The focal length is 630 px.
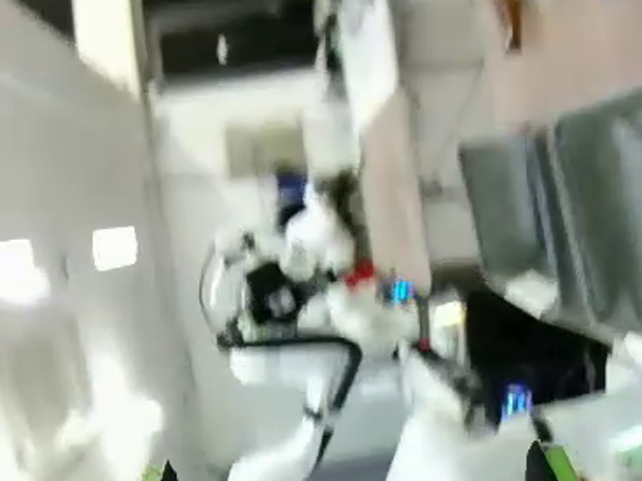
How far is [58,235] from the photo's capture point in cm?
344.5

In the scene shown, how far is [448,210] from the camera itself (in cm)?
199.6

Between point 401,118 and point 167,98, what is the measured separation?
15.644 feet

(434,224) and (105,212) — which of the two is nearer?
(434,224)

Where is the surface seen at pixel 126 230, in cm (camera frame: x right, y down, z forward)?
(-152.5, -10.5, 488.9)

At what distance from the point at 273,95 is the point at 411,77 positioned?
4.458 meters

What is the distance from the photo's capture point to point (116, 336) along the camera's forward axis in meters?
4.154

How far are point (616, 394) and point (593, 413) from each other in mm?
54

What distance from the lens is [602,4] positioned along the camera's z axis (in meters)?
0.643

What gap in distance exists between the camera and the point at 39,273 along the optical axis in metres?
3.081

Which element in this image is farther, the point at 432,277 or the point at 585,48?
the point at 432,277

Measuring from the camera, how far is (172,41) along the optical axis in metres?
6.245

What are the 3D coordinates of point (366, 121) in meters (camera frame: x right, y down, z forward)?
(0.178, -0.475, 2.514)

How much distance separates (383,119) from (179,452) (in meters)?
3.919

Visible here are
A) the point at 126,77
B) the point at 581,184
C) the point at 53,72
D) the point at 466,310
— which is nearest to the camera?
the point at 581,184

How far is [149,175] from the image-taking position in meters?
5.947

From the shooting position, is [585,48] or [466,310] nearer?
[585,48]

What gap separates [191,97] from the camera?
6247 mm

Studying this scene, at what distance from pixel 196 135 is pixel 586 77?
578.2cm

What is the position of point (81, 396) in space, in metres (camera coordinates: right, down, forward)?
(-1.325, 0.829, 3.276)

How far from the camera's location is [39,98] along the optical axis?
11.321ft

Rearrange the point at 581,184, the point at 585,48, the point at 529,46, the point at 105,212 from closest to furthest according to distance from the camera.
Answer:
the point at 581,184 → the point at 585,48 → the point at 529,46 → the point at 105,212

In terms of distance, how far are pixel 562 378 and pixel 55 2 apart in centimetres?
557.2
